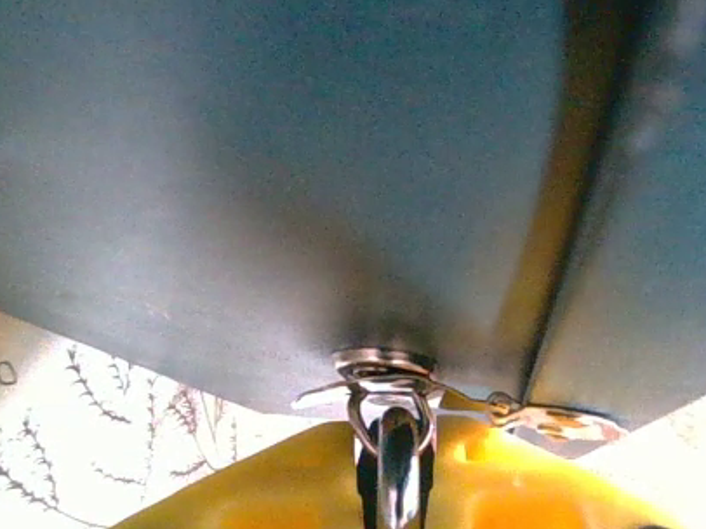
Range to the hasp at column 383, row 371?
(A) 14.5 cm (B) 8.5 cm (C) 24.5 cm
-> B
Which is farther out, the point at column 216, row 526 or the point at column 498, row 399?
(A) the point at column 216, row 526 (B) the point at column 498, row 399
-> B
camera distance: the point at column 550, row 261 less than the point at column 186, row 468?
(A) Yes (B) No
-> A
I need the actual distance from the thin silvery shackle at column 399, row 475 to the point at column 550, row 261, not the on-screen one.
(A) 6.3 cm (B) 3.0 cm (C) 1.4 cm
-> B
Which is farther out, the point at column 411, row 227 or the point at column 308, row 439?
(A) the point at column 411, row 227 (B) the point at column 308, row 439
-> B
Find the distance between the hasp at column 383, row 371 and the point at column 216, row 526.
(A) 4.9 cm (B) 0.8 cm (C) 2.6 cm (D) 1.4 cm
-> C
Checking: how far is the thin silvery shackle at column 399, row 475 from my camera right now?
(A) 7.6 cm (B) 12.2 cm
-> A
